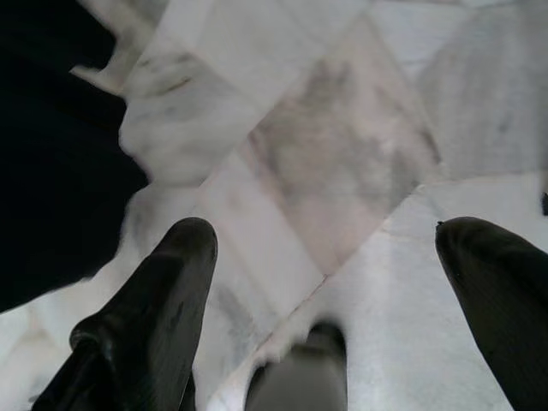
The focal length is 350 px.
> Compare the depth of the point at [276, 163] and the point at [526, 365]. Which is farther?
point at [276, 163]
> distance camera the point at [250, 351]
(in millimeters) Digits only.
649
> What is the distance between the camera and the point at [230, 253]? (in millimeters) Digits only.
682
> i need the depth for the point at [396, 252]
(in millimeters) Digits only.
618
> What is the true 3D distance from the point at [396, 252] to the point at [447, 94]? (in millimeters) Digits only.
311
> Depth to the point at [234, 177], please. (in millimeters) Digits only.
707
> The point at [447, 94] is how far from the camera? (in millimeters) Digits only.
641
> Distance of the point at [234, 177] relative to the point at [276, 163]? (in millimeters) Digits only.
93
